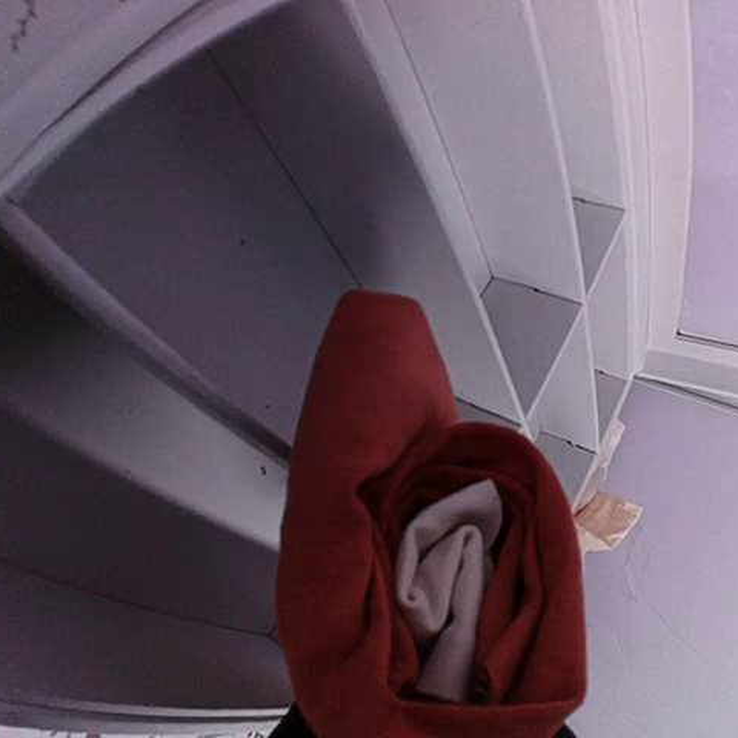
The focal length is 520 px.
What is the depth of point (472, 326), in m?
0.143
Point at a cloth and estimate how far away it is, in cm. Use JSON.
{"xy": [383, 449], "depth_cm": 7.2}
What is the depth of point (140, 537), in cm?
11.5
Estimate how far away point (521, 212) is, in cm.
18.0
